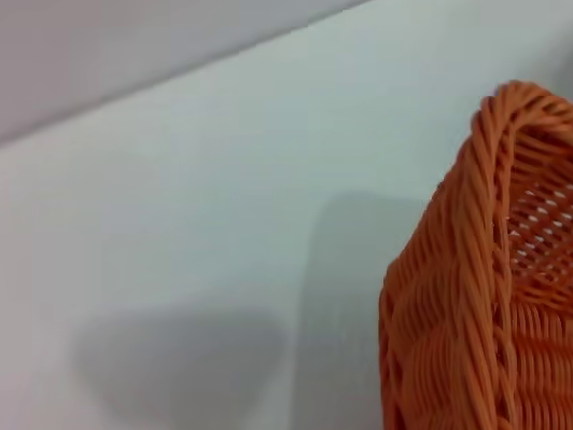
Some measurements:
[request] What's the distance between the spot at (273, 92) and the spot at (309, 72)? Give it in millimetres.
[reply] 33
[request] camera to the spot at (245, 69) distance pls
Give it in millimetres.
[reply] 466
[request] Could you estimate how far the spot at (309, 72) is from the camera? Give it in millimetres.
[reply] 470
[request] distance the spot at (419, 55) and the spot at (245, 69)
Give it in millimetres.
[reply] 129
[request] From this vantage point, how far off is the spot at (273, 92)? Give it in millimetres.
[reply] 458
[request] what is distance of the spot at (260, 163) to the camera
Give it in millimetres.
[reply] 427
